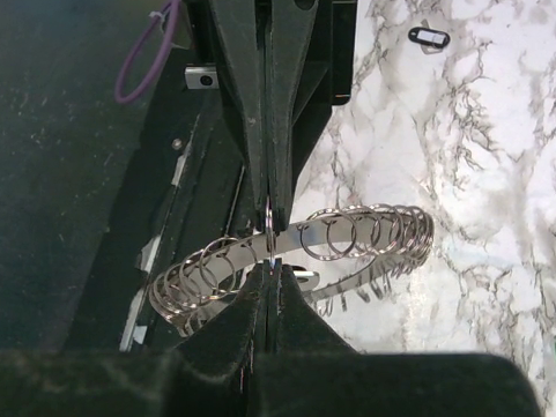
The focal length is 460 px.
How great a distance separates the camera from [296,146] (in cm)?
19.0

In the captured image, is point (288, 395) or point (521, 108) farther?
point (521, 108)

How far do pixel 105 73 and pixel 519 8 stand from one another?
1.663ft

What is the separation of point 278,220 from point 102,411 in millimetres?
132

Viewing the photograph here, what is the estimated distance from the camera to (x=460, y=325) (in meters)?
0.397

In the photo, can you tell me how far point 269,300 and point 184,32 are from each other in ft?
1.761

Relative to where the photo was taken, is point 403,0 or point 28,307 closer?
point 28,307

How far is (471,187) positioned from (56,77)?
50.5 cm

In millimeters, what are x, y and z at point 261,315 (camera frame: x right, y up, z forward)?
(-4, -24, 102)

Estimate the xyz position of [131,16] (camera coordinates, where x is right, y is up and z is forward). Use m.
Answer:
(-0.191, 0.251, 0.600)

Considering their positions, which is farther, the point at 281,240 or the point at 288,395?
the point at 281,240

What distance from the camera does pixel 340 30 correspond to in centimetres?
19.1

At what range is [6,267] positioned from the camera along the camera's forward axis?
47.4 centimetres

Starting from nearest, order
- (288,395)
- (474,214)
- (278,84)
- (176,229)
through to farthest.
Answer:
(288,395)
(278,84)
(474,214)
(176,229)

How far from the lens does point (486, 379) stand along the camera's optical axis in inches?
1.27

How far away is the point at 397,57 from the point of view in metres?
0.525

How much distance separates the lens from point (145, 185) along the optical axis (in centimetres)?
49.3

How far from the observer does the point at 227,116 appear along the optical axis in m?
0.207

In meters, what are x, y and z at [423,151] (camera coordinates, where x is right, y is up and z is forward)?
(0.153, 0.059, 0.471)

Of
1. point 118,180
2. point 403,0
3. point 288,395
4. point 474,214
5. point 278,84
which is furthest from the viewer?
point 403,0

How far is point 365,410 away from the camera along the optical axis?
0.031 metres

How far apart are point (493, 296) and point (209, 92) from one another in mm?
372

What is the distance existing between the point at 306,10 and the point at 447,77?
40.1cm
